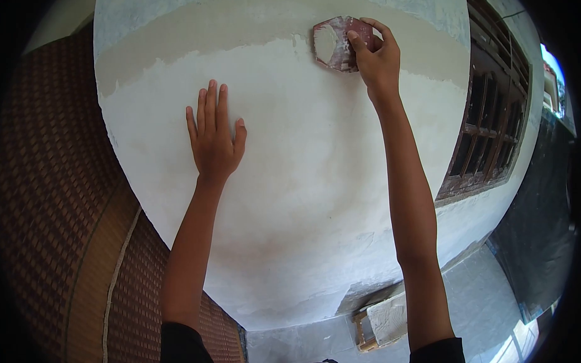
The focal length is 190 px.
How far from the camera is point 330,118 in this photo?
0.34 meters

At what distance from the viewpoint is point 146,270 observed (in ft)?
1.47

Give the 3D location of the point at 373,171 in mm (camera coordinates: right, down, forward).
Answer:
(198, -25, 429)

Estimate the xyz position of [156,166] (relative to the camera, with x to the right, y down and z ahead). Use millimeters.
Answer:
(-275, -31, 326)

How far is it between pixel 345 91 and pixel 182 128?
0.981ft

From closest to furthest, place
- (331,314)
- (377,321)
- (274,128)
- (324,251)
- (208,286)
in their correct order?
(274,128)
(324,251)
(208,286)
(377,321)
(331,314)

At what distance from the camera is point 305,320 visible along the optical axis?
115.3 cm

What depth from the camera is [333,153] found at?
389 millimetres

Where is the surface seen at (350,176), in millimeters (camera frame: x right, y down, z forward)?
(139, -11, 430)

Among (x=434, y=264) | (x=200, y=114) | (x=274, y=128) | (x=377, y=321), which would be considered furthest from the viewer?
(x=377, y=321)

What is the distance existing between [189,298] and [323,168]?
358 millimetres

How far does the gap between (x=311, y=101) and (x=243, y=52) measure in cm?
14.6

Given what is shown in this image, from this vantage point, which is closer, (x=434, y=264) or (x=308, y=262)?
(x=434, y=264)

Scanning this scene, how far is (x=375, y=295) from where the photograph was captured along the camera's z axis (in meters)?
1.08

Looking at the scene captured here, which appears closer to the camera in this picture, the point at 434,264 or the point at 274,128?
the point at 434,264

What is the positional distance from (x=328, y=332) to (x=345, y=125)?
153.1 cm

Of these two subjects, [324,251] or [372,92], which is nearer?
[372,92]

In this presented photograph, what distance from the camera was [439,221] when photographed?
650 mm

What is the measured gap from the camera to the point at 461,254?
4.033ft

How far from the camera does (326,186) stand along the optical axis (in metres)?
0.43

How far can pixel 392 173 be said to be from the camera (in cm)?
26.0

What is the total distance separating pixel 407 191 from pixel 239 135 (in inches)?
11.07

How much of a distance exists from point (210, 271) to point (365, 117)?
2.178ft
